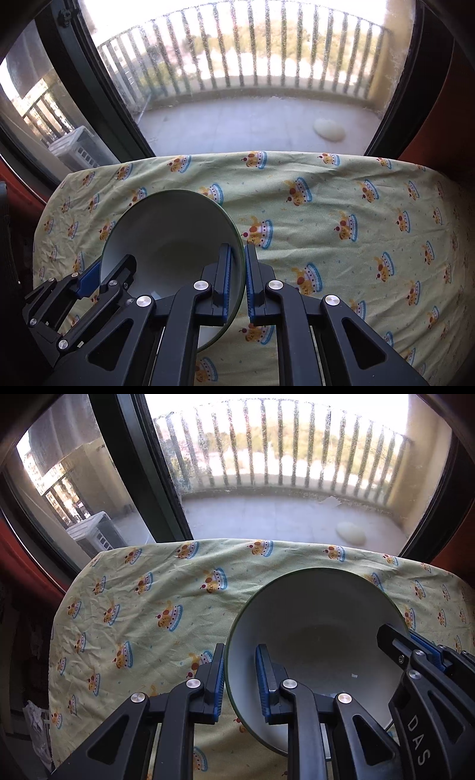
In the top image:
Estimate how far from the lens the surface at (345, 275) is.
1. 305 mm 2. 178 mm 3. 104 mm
2

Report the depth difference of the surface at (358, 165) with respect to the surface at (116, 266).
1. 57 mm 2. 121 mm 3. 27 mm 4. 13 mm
2

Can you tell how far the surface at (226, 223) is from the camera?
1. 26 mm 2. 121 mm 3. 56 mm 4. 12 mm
2

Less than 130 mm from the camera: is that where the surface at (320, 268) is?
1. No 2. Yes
1

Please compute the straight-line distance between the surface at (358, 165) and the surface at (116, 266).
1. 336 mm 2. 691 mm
1

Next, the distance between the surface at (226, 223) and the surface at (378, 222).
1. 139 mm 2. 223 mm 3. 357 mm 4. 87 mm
2

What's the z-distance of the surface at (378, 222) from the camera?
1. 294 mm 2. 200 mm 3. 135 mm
2

